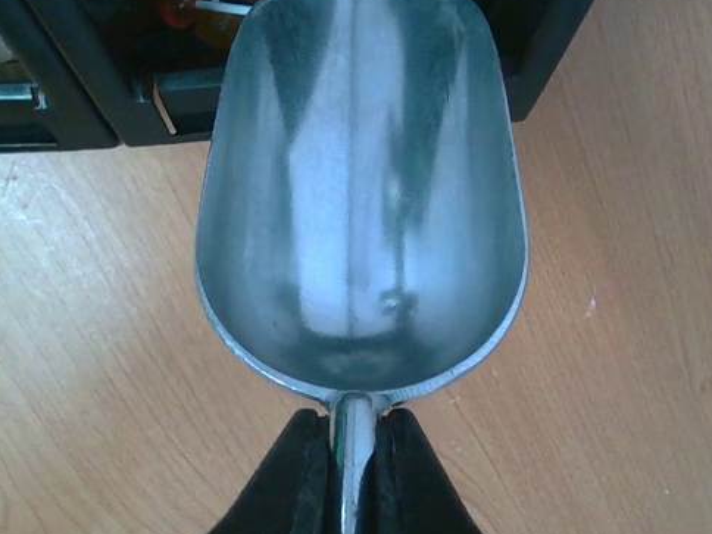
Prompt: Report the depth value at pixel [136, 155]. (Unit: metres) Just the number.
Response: 0.196

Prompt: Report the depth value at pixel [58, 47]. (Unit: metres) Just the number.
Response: 0.126

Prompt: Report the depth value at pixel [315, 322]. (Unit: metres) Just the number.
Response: 0.097

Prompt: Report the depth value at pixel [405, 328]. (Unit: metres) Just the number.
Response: 0.097

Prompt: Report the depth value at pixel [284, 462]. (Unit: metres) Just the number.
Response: 0.074

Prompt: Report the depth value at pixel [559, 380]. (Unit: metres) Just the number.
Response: 0.243

